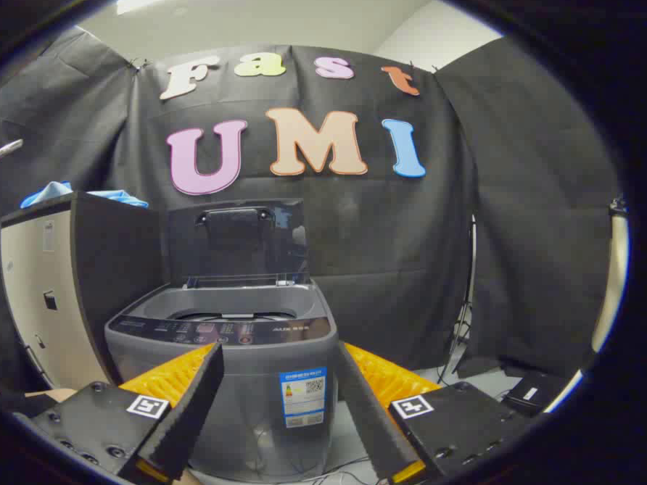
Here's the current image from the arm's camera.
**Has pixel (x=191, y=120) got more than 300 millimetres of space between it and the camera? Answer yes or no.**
yes

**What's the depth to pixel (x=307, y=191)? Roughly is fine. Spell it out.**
seven hundred twenty-seven millimetres

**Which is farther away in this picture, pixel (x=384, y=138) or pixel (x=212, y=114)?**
pixel (x=384, y=138)

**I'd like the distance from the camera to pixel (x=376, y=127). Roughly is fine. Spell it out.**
seven hundred seventy-four millimetres

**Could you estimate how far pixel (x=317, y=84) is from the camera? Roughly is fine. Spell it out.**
seven hundred twenty-five millimetres

